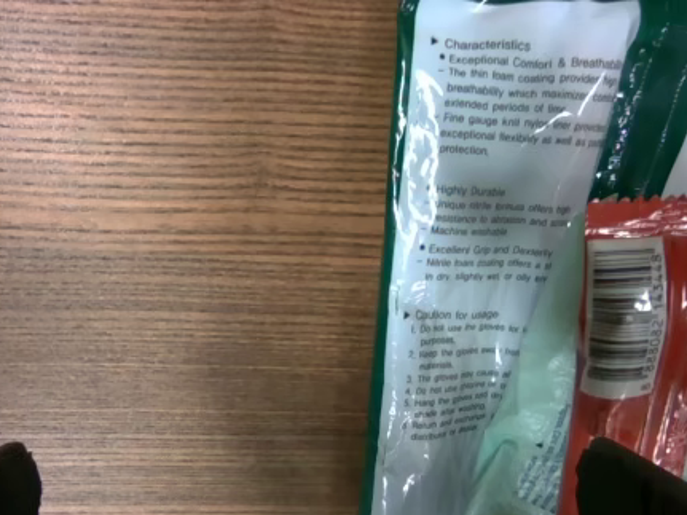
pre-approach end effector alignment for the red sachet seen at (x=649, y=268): Right by 6.5 cm, then up by 3.3 cm.
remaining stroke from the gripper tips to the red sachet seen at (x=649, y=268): 1.8 cm.
